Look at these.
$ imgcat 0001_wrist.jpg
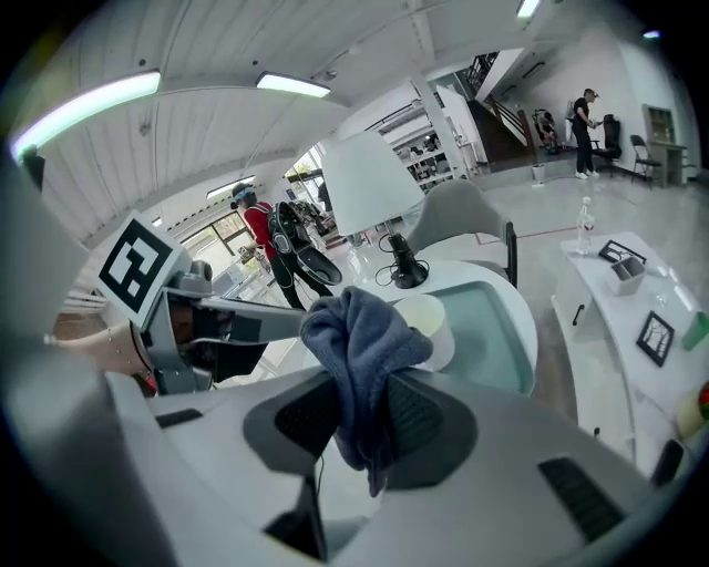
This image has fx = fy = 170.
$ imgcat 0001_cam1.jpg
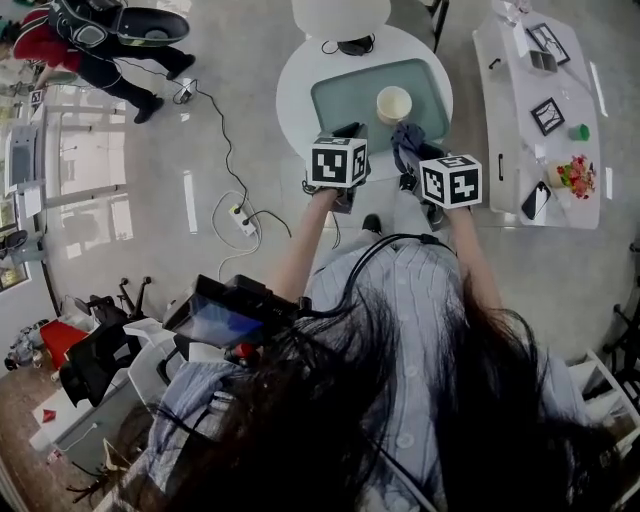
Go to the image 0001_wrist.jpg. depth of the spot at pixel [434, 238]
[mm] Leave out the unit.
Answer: 812
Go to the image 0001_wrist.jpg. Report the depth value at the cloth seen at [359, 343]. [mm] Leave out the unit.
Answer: 96
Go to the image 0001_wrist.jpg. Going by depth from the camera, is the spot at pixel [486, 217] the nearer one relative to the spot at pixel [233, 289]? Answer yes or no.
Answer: Yes.
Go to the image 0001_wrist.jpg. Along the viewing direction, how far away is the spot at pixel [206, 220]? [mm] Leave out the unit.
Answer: 3282
